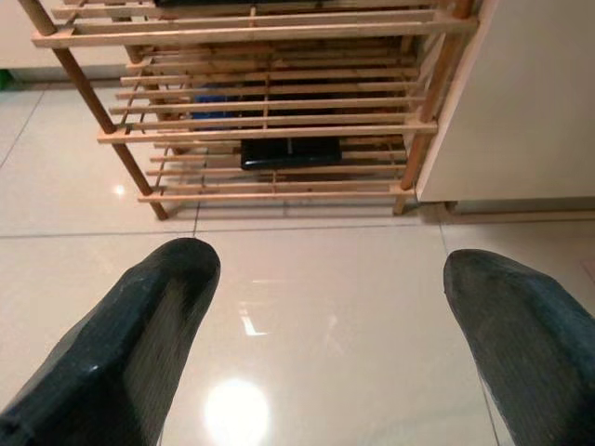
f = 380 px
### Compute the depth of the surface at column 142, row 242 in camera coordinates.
It's about 85.9 centimeters away.

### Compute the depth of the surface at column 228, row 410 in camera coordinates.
It's about 66.3 centimeters away.

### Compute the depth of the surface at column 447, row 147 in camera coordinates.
It's about 66.7 centimeters away.

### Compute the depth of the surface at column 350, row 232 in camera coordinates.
It's about 83.7 centimeters away.

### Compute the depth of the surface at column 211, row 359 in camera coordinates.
It's about 71.4 centimeters away.

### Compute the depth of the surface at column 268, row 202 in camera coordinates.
It's about 89.5 centimeters away.

